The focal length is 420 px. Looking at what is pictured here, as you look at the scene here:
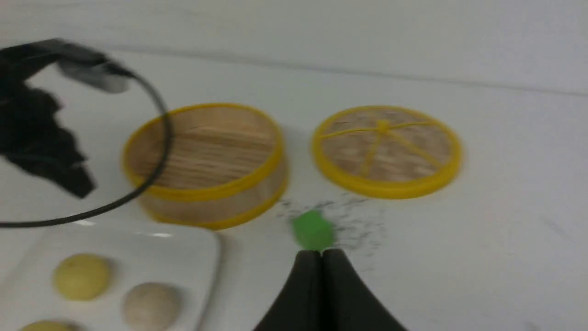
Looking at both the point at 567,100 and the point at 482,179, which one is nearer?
the point at 482,179

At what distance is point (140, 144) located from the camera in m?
0.606

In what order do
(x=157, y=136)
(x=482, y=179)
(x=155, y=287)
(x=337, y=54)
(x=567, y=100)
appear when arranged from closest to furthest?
1. (x=155, y=287)
2. (x=482, y=179)
3. (x=157, y=136)
4. (x=567, y=100)
5. (x=337, y=54)

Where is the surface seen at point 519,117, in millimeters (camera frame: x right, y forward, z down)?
(360, 696, -91)

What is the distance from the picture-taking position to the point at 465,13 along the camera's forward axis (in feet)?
2.466

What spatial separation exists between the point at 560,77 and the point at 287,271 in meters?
0.628

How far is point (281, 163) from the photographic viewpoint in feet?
1.842

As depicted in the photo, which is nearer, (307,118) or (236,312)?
(236,312)

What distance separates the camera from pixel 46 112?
0.359 metres

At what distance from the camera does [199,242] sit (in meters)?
0.493

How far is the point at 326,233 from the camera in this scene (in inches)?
18.81

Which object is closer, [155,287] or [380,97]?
[155,287]

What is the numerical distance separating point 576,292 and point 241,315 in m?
0.341

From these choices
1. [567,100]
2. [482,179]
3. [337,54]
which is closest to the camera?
[482,179]

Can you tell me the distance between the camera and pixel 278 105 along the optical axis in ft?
2.591

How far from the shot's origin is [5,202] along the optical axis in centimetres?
60.9

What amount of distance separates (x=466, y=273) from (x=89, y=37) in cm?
105.0

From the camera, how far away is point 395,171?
568 mm

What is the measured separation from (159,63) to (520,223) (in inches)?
33.00

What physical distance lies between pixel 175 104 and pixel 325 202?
42.0cm

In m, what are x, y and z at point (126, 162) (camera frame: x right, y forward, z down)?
(-0.235, 0.556, -0.013)

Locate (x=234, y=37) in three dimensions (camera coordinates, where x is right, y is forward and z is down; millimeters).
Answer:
(-153, 932, -303)

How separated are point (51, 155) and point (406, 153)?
427 millimetres
